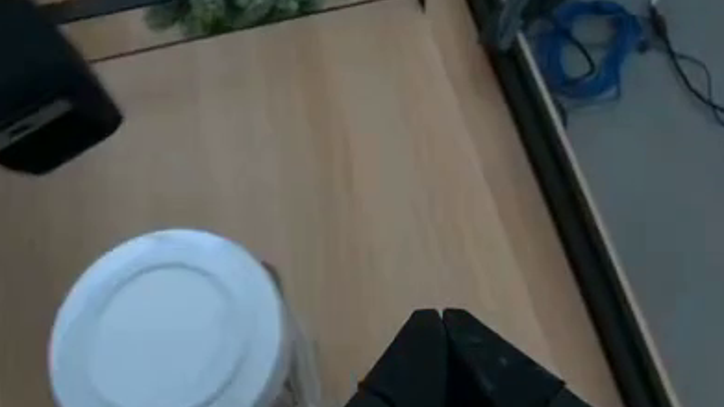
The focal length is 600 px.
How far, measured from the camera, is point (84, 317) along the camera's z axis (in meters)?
0.12

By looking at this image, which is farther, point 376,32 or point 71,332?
point 376,32

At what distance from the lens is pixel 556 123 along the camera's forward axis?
1.333ft

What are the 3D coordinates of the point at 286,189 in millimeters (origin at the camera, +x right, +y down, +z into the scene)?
(-30, -5, 246)

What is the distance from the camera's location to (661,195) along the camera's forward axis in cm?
124.8

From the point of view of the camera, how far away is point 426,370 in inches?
3.08

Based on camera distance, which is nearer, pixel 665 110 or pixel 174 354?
pixel 174 354

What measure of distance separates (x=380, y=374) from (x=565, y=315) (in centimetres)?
29.4

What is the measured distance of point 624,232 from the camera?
3.995 ft

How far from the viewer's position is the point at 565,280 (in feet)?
1.17

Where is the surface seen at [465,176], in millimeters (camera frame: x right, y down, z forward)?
(42, -11, 245)

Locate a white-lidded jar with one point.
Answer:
(167, 341)

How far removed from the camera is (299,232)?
0.24m

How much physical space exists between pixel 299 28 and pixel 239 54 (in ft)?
0.10

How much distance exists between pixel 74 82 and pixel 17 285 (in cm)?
12.4

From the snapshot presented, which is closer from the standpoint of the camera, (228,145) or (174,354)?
(174,354)

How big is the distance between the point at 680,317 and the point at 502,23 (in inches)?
37.40

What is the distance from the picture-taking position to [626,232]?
121.8 cm
